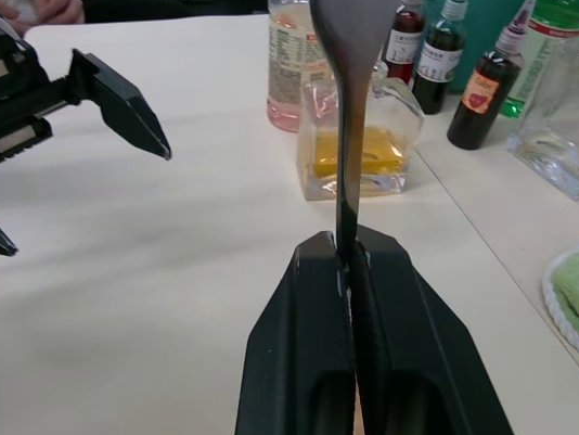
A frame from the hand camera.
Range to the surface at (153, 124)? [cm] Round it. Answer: 21
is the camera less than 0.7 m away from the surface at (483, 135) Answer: yes
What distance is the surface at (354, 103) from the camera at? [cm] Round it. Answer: 8
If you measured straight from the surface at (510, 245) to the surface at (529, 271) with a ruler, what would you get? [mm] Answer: 27
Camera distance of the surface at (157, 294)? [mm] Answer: 295
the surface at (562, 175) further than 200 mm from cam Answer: yes
